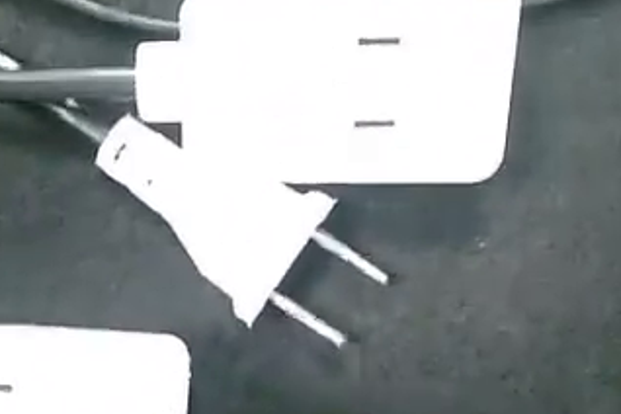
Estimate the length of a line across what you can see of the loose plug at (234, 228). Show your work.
Actual span ≈ 2.0 cm
Edge pixels: (195, 265), (283, 185)
Apparent span = √((283 - 195)² + (265 - 185)²) = 119 px
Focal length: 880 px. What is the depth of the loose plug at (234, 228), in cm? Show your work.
Distance = focal length × actual span / apparent span = 880 × 2.0 / 119 = 14.8 cm
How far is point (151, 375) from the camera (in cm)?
13.2
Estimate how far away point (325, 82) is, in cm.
13.3
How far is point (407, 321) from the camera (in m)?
0.154
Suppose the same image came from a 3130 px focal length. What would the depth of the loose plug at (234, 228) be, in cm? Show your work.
Distance = focal length × actual span / apparent span = 3130 × 2.0 / 119 = 52.6 cm
